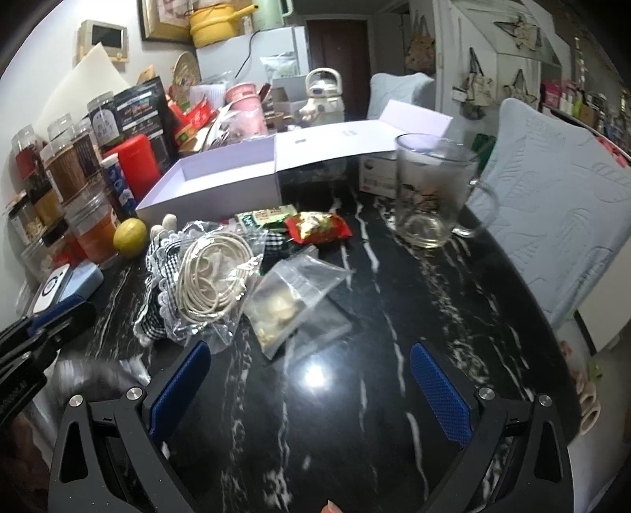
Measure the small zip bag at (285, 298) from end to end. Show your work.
Actual size ≈ 7.7 cm
Opposite edges: (254, 332), (320, 260)
Apparent size = √((320 − 254)² + (332 − 260)²) = 98 px
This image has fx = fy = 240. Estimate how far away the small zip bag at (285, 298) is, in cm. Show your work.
Depth = focal length × actual size / apparent size = 240 × 7.7 / 98 = 18.9 cm
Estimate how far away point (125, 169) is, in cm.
30.7
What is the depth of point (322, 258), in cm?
25.3
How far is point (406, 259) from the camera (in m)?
0.241
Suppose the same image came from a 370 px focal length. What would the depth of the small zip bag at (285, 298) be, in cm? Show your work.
Depth = focal length × actual size / apparent size = 370 × 7.7 / 98 = 29.1 cm
